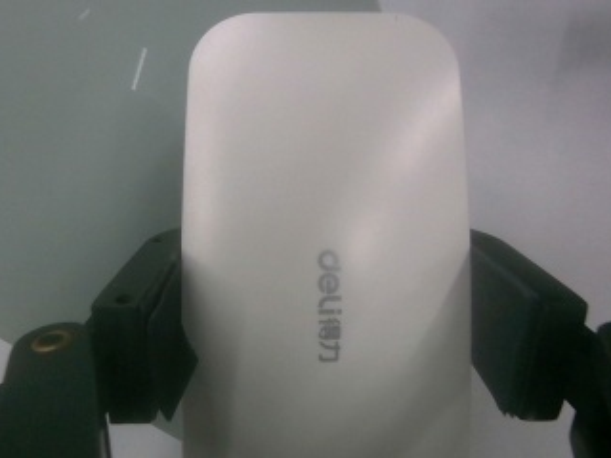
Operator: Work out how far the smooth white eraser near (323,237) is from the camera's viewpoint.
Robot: Around 8.2 cm.
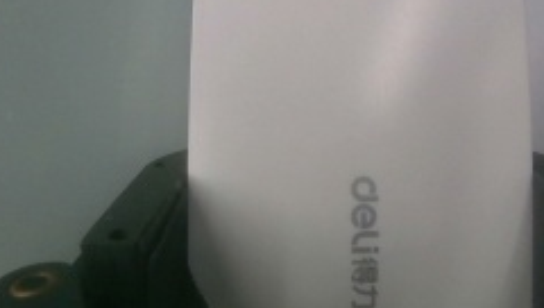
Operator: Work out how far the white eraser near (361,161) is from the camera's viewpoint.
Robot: Around 8.3 cm.
